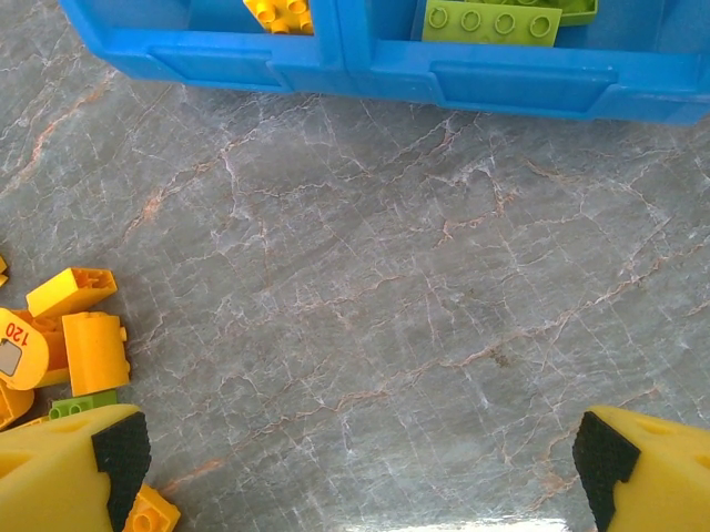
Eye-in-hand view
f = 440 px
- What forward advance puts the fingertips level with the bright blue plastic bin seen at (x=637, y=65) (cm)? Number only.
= 11
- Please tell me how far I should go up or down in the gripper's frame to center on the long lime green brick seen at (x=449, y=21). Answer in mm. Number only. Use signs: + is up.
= +86
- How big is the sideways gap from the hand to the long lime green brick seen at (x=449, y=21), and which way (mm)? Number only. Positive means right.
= +44
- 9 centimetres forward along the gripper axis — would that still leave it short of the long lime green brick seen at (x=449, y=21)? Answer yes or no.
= yes
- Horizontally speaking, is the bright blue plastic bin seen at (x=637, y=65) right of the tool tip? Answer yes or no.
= yes
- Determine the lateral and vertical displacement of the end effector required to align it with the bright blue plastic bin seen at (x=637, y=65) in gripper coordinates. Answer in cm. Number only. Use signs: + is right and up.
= [+11, +7]
